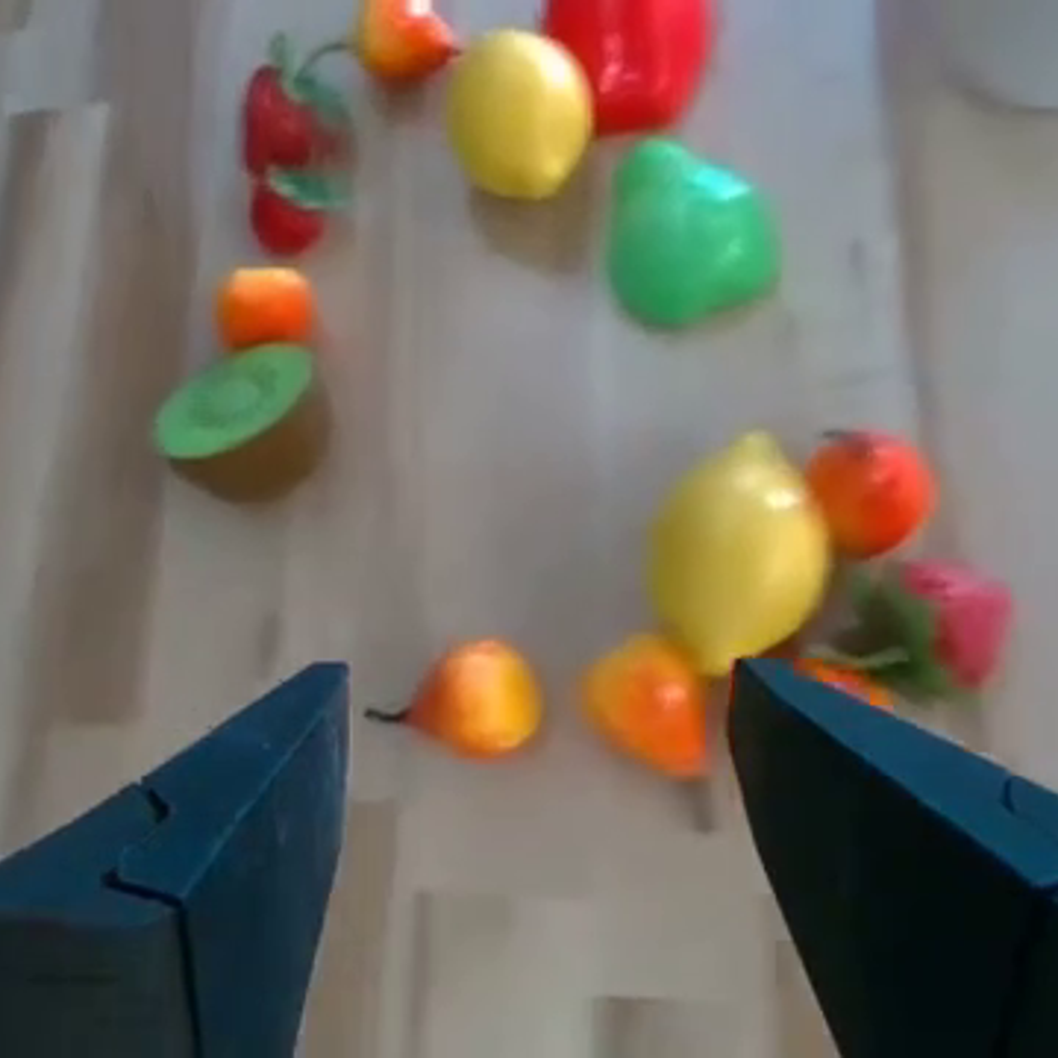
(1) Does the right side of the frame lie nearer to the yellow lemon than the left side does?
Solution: yes
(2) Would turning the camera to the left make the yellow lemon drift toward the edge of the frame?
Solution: yes
